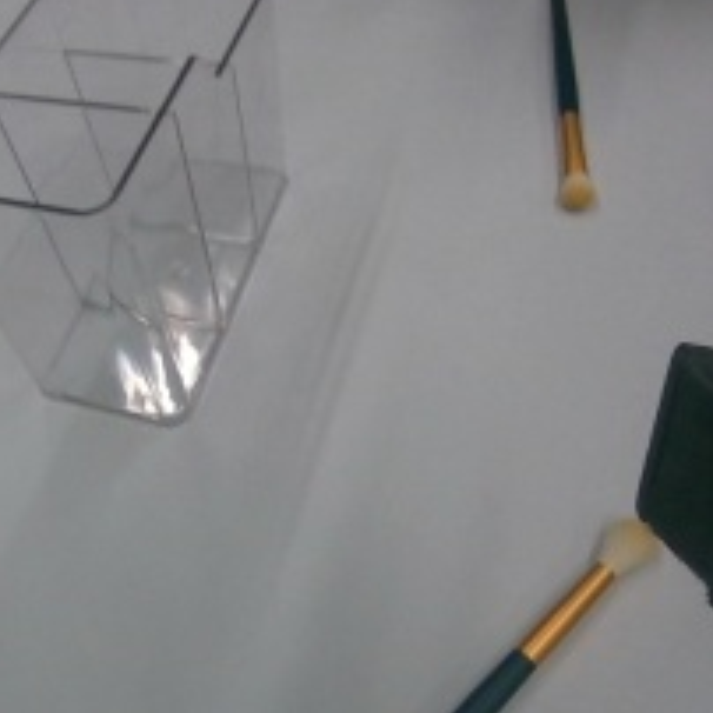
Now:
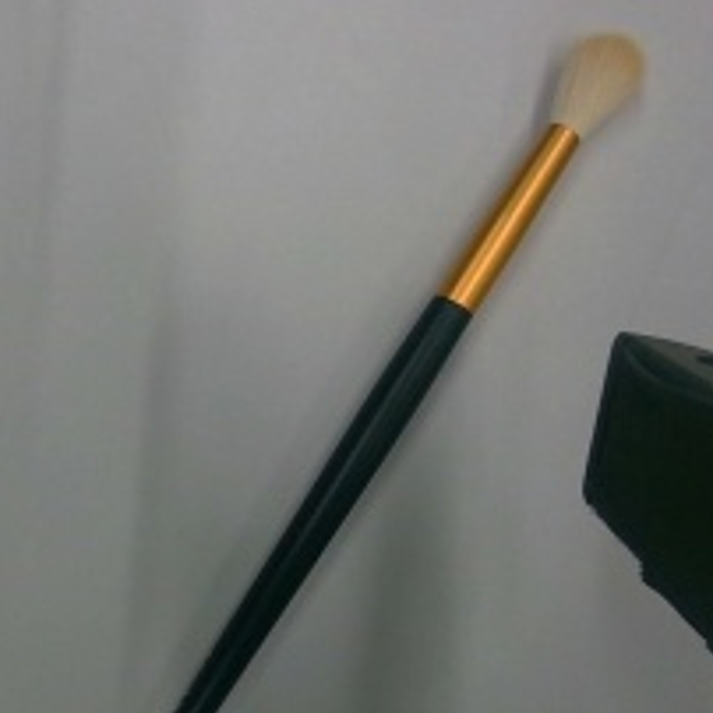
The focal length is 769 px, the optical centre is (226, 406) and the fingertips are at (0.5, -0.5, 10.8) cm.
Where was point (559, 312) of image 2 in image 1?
[600, 680]
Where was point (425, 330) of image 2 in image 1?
[503, 668]
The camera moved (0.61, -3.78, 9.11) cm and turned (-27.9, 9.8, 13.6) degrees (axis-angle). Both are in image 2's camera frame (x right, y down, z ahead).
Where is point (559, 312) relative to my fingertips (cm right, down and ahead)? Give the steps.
Match in image 1: (600, 680)
Lens distortion: small
Without the rotation = (600, 680) rotated by (27.9, -9.8, -13.6) degrees = (447, 220)
Parallax in x = 447 - 559 = -112 px
Pixels from centre = 447 - 226 = 221 px
Depth = (focal length × move right - pixels from centre × move ahead) / parallax = (769 × 0.61 - 221 × 9.11) / (-112) = (469.09 - 2013.31) / (-112) = -1544.22 / (-112) = 13.8 cm
Right of the camera = (x - centre x) × depth / focal length = (559 - 226) × 13.8 / 769 = 6.0 cm
Down from the camera = (y - centre y) × depth / focal length = (312 - 406) × 13.8 / 769 = -1.7 cm
From the fingertips = (right, down, depth) - fingertips = (6.0, -1.7, 13.8) - (0.5, -0.5, 10.8) = (5.5, -1.2, 3.0) cm
Between the fingers? no
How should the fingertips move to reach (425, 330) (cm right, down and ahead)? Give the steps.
Match in image 1: (503, 668)
Lens distortion: small
Without the rotation = (503, 668) rotated by (27.9, -9.8, -13.6) degrees = (362, 230)
Parallax in y = 230 - 330 = -100 px
Pixels from centre = 230 - 406 = -176 px
Depth = (focal length × move down - pixels from centre × move ahead) / parallax = (769 × (-3.78) - (-176) × 9.11) / (-100) = (-2906.82 - (-1603.36)) / (-100) = -1303.46 / (-100) = 13.0 cm
Right of the camera = (x - centre x) × depth / focal length = (425 - 226) × 13.0 / 769 = 3.4 cm
Down from the camera = (y - centre y) × depth / focal length = (330 - 406) × 13.0 / 769 = -1.3 cm
From the fingertips = (right, down, depth) - fingertips = (3.4, -1.3, 13.0) - (0.5, -0.5, 10.8) = (2.9, -0.8, 2.2) cm
Between the fingers? no
